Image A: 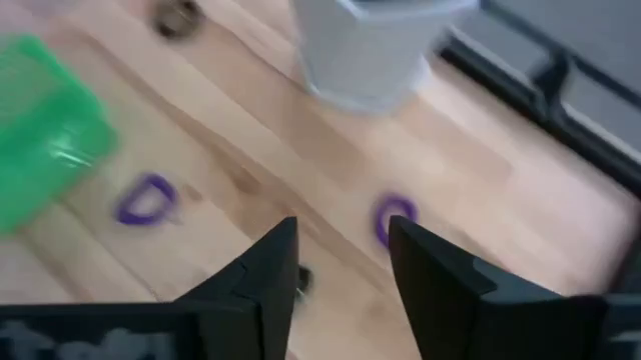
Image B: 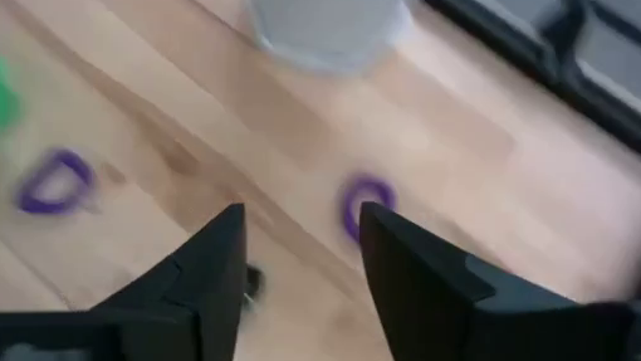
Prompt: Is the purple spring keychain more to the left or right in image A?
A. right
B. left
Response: B. left

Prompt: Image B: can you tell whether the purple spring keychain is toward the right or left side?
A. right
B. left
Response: B. left

